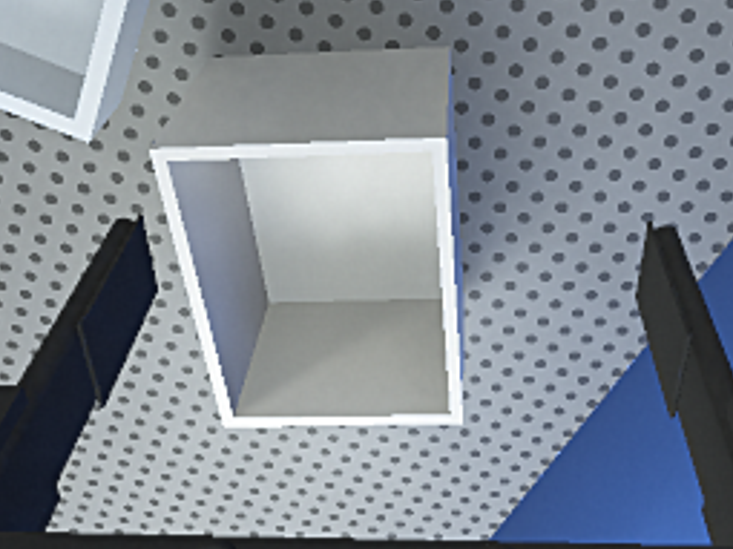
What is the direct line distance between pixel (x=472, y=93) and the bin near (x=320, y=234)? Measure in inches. 4.1
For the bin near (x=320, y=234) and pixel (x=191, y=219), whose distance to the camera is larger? bin near (x=320, y=234)
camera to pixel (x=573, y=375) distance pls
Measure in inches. 18.1
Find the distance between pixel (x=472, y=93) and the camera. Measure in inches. 14.4
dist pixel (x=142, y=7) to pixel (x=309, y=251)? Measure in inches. 5.4
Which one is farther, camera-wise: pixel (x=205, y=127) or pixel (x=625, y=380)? pixel (x=625, y=380)
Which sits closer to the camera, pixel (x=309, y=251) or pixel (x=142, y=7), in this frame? pixel (x=142, y=7)
